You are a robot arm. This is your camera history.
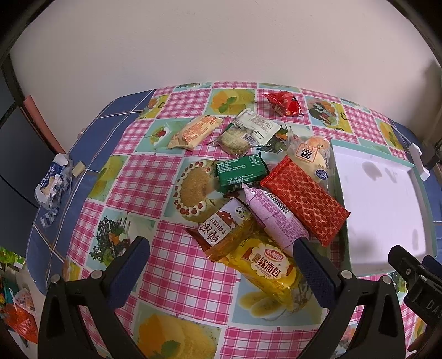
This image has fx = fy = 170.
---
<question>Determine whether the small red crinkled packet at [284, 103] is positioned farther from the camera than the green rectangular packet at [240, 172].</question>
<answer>yes</answer>
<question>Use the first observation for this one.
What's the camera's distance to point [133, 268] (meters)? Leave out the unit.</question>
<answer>0.077</answer>
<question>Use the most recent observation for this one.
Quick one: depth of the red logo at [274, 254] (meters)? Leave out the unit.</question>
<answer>0.152</answer>
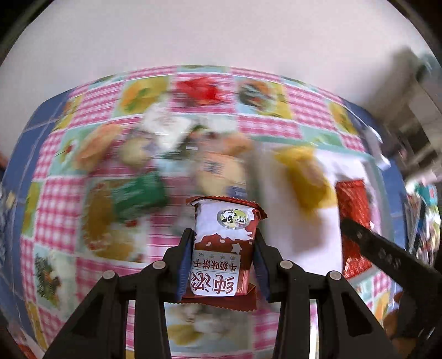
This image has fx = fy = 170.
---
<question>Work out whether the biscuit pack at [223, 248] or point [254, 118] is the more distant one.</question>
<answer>point [254, 118]</answer>
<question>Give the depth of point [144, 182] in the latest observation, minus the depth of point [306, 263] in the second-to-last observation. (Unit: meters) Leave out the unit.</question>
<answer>0.106</answer>
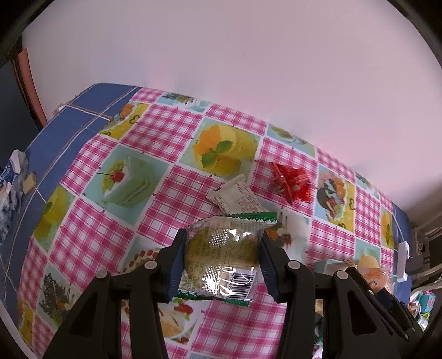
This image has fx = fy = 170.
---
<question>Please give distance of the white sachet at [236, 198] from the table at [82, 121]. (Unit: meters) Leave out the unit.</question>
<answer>0.398</answer>
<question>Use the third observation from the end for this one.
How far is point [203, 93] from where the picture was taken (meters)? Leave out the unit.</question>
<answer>0.406</answer>
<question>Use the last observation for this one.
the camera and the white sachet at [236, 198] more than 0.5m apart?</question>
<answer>no</answer>
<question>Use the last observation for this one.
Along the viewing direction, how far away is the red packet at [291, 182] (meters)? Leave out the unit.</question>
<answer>0.226</answer>
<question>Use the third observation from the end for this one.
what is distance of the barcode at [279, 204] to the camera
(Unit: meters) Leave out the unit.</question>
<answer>0.172</answer>
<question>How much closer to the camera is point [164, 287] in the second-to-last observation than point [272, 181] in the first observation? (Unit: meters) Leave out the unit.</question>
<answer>0.142</answer>
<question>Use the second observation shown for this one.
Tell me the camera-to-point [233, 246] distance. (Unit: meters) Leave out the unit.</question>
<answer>0.100</answer>
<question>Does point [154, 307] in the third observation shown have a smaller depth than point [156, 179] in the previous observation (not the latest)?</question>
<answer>yes</answer>
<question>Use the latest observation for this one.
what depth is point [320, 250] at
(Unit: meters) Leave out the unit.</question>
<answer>0.233</answer>
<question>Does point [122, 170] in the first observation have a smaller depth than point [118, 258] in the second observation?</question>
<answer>no</answer>
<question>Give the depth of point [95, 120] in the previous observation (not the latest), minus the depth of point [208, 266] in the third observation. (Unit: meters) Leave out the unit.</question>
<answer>0.161</answer>
